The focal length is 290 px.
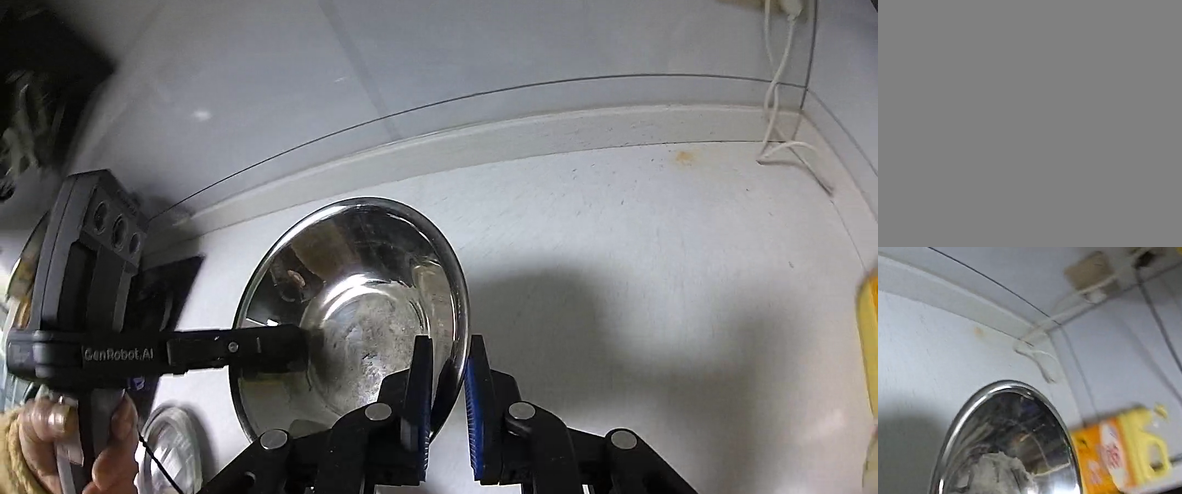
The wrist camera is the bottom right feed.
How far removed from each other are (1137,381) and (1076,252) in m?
0.300

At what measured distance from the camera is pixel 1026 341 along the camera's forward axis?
0.680 metres

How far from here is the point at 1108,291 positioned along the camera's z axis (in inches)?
24.66

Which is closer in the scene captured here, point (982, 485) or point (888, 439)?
point (982, 485)

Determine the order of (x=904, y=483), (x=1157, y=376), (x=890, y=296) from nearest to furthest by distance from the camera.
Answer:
(x=904, y=483)
(x=890, y=296)
(x=1157, y=376)

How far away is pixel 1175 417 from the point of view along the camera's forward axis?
554mm

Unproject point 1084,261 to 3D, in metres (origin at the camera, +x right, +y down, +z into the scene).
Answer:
(0.112, -0.206, 0.507)

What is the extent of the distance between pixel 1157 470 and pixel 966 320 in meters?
0.461

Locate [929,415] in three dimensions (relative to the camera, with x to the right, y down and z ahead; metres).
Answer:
(-0.121, 0.053, 0.328)

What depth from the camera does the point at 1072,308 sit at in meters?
0.656

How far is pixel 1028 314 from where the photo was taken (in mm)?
619

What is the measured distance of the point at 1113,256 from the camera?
0.515 metres

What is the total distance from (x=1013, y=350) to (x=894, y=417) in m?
0.373

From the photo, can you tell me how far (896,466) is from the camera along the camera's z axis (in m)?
0.252

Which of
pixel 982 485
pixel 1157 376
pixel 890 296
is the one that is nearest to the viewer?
pixel 982 485

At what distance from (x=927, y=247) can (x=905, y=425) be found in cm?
24.5

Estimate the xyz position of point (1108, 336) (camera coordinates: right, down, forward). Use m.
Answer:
(0.189, -0.088, 0.669)

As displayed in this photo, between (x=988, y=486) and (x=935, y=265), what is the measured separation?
346 millimetres

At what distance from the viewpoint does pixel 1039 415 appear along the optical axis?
17.7 centimetres

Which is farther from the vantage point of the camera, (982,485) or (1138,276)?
(1138,276)

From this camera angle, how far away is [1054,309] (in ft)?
2.100

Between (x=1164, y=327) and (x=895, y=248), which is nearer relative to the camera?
(x=895, y=248)

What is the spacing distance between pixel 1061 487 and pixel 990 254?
0.358 meters
